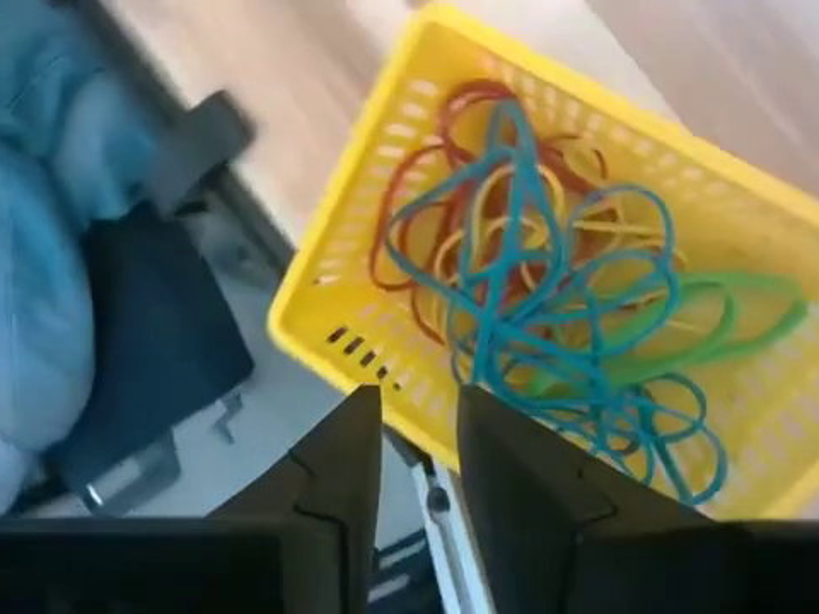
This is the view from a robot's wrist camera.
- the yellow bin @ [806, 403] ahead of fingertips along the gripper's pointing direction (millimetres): 40
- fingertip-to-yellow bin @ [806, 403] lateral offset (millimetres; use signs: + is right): +112
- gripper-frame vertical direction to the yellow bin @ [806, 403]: down
